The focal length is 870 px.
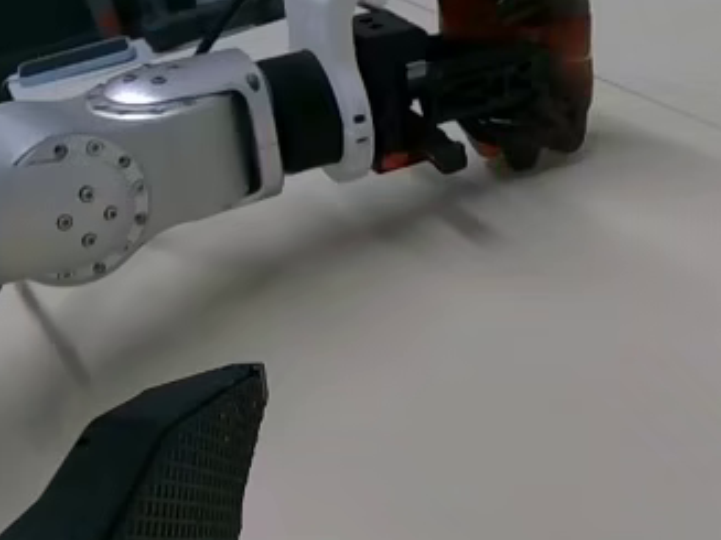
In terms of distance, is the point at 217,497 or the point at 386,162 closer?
the point at 217,497

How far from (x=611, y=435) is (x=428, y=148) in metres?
0.173

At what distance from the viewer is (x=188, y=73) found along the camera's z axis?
0.347 meters

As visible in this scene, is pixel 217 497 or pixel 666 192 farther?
pixel 666 192

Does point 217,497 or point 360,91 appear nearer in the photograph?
point 217,497

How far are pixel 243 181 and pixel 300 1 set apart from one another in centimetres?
7.7

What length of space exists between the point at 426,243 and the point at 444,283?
0.109ft

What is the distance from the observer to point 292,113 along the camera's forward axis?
1.179 feet

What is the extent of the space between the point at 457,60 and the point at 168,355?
175mm

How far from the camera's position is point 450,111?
386 millimetres

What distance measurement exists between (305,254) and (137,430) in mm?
318

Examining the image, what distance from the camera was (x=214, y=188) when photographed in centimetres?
35.7

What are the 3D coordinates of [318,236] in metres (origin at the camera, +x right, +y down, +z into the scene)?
(-0.018, -0.015, 0.404)

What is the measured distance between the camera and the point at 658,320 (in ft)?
0.999

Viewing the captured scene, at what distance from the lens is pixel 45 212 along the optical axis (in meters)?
0.318

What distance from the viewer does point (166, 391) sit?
0.088 m

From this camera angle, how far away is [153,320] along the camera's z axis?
376mm

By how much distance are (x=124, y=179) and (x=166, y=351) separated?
7.1cm

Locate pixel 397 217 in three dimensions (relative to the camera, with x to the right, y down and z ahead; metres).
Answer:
(0.018, -0.024, 0.405)

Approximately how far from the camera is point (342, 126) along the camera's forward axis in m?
0.368

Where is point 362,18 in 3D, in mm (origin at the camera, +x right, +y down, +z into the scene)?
(2, -108, 379)
